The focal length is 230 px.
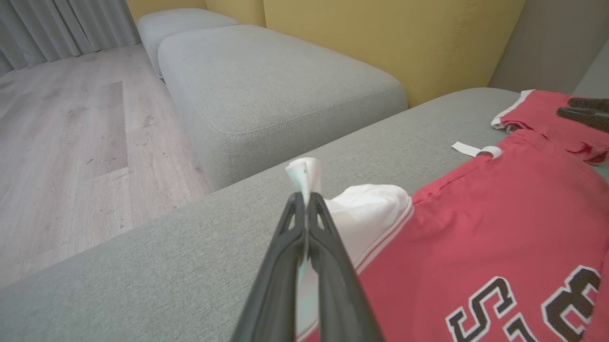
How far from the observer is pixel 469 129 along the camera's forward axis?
361 mm

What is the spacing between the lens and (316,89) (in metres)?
0.555

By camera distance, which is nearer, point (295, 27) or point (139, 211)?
point (139, 211)

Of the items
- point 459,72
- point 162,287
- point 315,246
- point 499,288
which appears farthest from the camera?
point 459,72

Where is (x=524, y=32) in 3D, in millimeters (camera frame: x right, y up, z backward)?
(647, 438, -641)

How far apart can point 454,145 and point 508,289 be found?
0.209 metres

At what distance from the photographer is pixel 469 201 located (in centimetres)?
23.5

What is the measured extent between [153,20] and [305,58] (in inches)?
59.64

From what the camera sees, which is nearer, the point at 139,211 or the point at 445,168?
the point at 445,168

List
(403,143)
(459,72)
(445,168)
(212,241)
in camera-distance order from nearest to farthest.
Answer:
(212,241), (445,168), (403,143), (459,72)

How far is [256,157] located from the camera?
1.554 ft

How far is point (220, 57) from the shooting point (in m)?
0.741

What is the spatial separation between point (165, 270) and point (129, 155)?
39.38 inches

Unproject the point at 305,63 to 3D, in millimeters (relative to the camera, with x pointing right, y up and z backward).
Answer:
(4, 336, -657)

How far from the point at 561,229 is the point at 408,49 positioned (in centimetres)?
60.8

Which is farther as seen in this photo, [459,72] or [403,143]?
[459,72]

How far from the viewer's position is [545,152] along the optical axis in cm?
28.2

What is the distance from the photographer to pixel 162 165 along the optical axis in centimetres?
91.4

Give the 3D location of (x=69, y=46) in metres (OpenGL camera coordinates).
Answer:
(-2.443, 1.405, -2.257)

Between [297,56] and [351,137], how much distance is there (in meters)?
0.463

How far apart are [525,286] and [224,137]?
18.80 inches

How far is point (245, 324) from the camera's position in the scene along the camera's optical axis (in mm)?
53

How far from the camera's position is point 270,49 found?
0.785 metres
